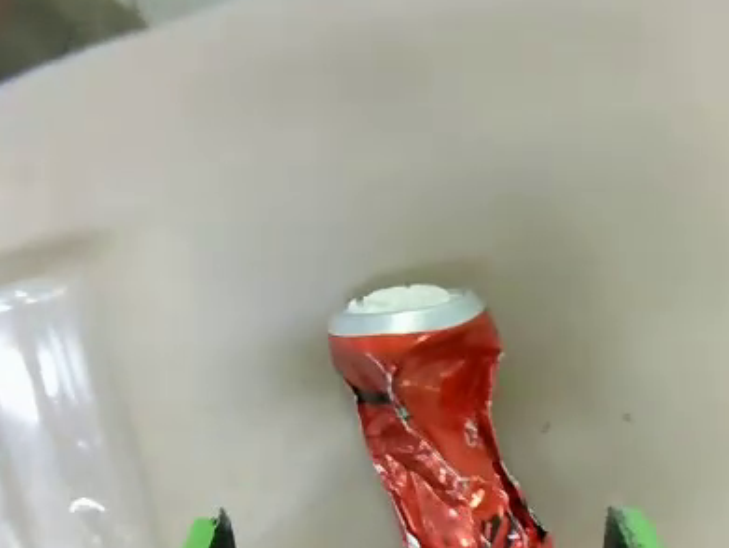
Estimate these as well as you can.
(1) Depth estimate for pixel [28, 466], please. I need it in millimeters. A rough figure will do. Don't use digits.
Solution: two hundred forty-nine millimetres
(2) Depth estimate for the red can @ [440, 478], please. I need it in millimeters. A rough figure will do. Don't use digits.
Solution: two hundred eight millimetres
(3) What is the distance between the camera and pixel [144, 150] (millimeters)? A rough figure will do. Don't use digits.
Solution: two hundred thirty-seven millimetres
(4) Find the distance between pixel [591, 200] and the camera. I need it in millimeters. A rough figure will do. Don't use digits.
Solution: two hundred thirty-seven millimetres
